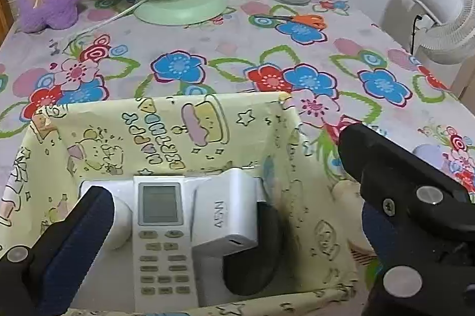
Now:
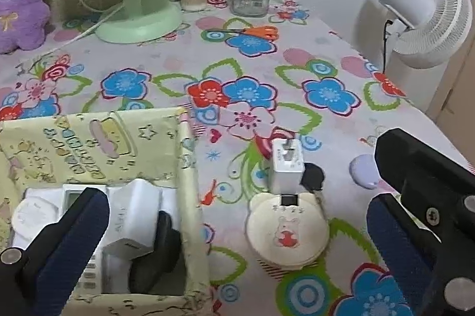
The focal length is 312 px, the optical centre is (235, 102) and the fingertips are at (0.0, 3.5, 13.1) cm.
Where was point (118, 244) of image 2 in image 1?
[220, 242]
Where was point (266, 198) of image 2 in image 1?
[347, 186]
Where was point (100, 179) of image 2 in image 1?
[178, 170]
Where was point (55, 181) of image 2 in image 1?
[122, 172]
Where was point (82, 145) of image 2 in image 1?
[166, 132]
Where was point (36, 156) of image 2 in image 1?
[105, 145]
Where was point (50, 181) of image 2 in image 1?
[116, 172]
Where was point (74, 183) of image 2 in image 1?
[147, 174]
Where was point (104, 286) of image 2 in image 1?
[197, 289]
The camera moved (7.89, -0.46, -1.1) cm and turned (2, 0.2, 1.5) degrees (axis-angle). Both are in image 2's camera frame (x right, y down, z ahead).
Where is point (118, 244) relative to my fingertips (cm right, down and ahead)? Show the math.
Same point in image 1: (220, 242)
Lens distortion: too large to triangulate
Depth by eye ≈ 20.5 cm
Right of the camera ≈ -8.7 cm
Down from the camera ≈ 10.7 cm
From the fingertips = (right, down, depth) - fingertips = (-8.7, 10.7, 20.5) - (0.0, 3.5, 13.1) = (-8.7, 7.2, 7.4) cm
Between the fingers? no
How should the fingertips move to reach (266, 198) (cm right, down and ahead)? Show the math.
Same point in image 1: (347, 186)
Lens distortion: too large to triangulate
Depth by eye ≈ 28.5 cm
Right of the camera ≈ 3.0 cm
Down from the camera ≈ 9.2 cm
From the fingertips = (right, down, depth) - fingertips = (3.0, 9.2, 28.5) - (0.0, 3.5, 13.1) = (3.0, 5.7, 15.4) cm
Between the fingers? no
